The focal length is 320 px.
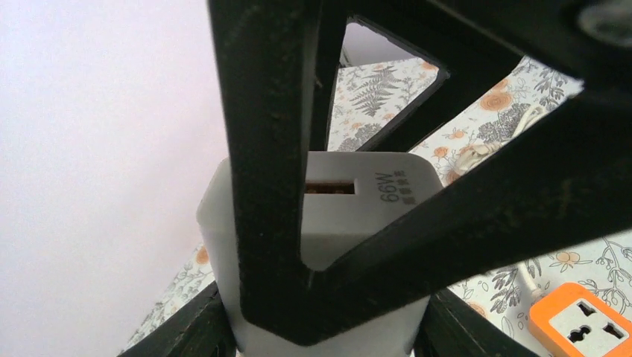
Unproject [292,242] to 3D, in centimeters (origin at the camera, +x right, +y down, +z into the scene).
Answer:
(-0.4, 1.0, 4.7)

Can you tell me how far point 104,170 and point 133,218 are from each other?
0.261ft

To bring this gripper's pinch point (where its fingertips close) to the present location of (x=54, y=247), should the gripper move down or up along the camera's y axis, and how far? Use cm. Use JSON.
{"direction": "down", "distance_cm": 5.3}

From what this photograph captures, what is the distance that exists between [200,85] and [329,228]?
535mm

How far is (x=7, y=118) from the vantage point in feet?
1.164

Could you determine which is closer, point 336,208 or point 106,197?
point 336,208

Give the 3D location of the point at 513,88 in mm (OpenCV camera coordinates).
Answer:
(285, -129, 465)

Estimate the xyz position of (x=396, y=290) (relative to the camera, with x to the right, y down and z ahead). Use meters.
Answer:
(0.012, 0.017, 0.049)

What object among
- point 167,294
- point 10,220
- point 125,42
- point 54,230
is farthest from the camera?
point 167,294

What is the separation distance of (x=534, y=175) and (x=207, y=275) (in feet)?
1.710

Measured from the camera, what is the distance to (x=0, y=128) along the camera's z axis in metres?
0.352

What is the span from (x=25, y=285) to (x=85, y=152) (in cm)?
17.1

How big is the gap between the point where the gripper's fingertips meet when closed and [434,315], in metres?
0.033

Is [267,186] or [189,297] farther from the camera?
[189,297]

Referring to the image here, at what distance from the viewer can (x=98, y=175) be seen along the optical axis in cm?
42.8

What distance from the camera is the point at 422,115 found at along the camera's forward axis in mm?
101

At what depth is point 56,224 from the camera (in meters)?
0.399

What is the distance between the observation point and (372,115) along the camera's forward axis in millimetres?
577

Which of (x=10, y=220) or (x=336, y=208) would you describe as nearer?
(x=336, y=208)

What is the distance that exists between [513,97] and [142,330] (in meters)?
0.643

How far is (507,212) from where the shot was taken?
0.124ft

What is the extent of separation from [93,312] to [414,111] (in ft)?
1.719

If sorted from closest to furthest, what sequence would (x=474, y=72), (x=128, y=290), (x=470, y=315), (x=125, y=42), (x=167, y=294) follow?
(x=470, y=315) → (x=474, y=72) → (x=125, y=42) → (x=128, y=290) → (x=167, y=294)

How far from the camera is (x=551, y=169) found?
0.037m

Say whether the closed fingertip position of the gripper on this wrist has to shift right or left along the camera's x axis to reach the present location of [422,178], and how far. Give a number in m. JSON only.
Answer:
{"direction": "right", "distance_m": 0.020}

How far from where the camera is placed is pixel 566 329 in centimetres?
23.9

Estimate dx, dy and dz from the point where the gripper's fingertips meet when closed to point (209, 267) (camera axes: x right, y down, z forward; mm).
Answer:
(-173, 108, 413)
